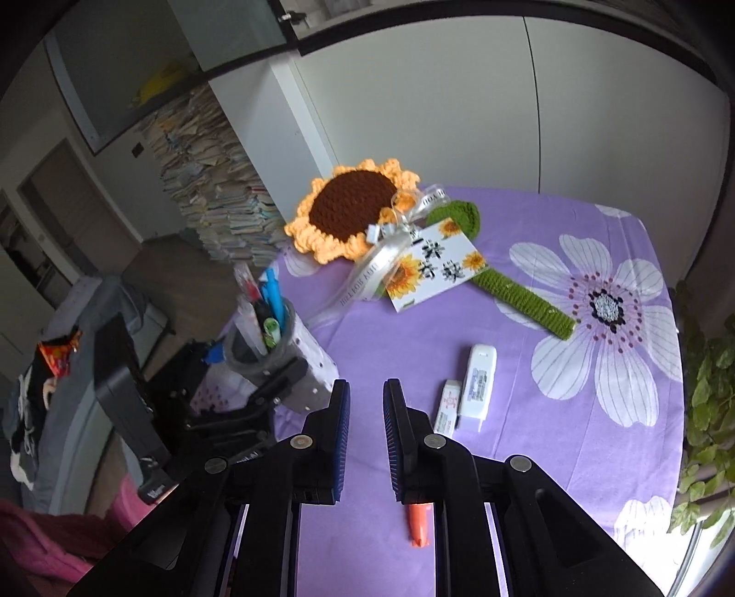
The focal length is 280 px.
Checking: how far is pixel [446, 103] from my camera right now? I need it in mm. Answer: It's 458 mm away.
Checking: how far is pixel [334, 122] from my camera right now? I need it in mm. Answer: It's 598 mm away.
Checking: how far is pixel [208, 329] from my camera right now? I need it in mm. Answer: It's 1238 mm away.
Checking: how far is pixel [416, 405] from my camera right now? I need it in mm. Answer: It's 241 mm away.
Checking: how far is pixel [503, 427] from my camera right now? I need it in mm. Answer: It's 204 mm away.
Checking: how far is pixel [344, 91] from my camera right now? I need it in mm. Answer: It's 511 mm away.
